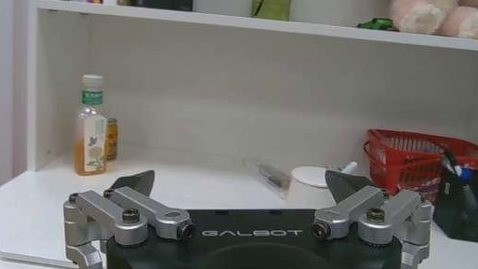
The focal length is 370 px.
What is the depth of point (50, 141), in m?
0.76
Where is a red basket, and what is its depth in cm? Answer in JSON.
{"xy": [404, 158], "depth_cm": 71.5}
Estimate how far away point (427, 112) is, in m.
0.87
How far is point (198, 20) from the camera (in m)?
0.55
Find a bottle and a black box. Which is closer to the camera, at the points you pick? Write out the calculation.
Bottle: at (91, 126), depth: about 70.3 cm
Black box: at (463, 222), depth: about 60.6 cm
Compare the depths: 60.6 < 70.3
Closer: black box
